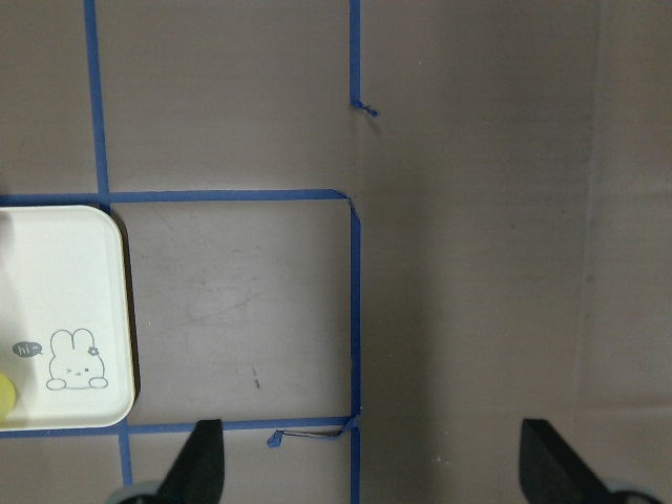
Looking at this photo, what's the depth of the point at column 302, row 429?
A) 51.5 cm
B) 329.6 cm
C) 95.6 cm
D) 177.5 cm
A
How far off is the point at column 8, row 405 from whoever took this picture?
A) 47.0 cm
B) 100.6 cm
A
depth of the point at column 488, row 251
A) 82.2 cm
B) 49.7 cm
B
Looking at this photo, what's the depth of the point at column 53, row 488?
A) 75.1 cm
B) 50.6 cm
B
Estimate how far the point at column 8, row 405 lies from the point at column 637, row 143 in the physical scene.
A) 32.2 cm
B) 67.4 cm
B
